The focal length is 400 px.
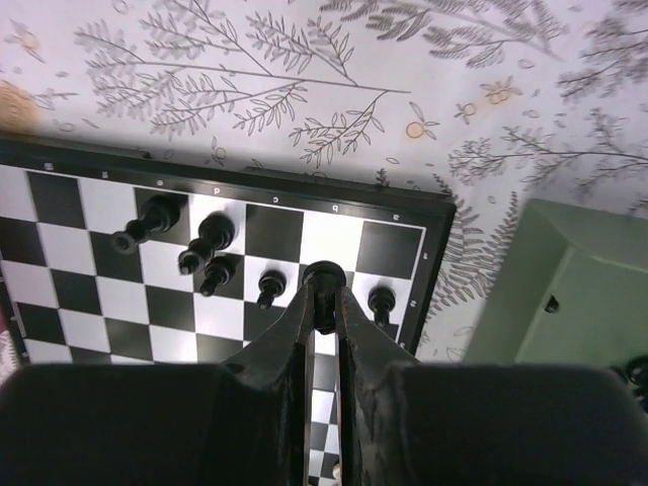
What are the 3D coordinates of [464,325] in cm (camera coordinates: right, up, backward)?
(8.6, -5.0, -25.1)

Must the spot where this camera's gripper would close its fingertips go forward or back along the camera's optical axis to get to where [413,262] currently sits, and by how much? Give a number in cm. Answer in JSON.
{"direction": "forward", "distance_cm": 6.7}

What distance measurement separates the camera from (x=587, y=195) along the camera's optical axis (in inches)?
8.11

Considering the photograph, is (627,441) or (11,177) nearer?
(627,441)

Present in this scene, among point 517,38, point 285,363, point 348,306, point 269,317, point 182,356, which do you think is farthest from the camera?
point 182,356

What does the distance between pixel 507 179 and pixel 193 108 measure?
0.169 meters

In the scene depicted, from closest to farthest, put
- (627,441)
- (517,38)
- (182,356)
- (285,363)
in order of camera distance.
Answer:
(627,441) < (285,363) < (517,38) < (182,356)

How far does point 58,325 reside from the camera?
0.877ft

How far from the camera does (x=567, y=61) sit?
0.590ft

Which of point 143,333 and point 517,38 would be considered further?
point 143,333

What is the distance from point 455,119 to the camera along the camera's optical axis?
19.7cm

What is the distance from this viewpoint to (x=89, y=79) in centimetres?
20.7

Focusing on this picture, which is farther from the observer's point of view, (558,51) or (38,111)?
(38,111)

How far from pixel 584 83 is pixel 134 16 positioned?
0.714 ft

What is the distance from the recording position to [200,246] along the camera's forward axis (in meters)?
0.193

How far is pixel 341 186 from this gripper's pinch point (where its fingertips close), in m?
0.074

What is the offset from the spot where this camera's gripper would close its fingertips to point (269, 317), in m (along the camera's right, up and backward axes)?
(-0.034, -0.024, -0.094)

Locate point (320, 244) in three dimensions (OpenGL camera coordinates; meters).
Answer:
(-0.004, 0.001, -0.217)

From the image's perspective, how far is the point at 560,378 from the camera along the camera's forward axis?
0.033 metres

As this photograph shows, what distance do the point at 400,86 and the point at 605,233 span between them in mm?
117

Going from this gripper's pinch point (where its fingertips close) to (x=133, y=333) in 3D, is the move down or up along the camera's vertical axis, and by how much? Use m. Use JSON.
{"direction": "down", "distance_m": 0.038}

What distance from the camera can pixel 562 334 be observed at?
0.801ft

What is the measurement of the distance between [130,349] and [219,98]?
17.9cm

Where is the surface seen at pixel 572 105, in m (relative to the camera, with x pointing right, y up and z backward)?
(0.117, 0.068, -0.188)

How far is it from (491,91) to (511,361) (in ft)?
0.426

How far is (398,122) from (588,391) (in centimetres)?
18.4

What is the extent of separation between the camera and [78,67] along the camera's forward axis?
20.5 cm
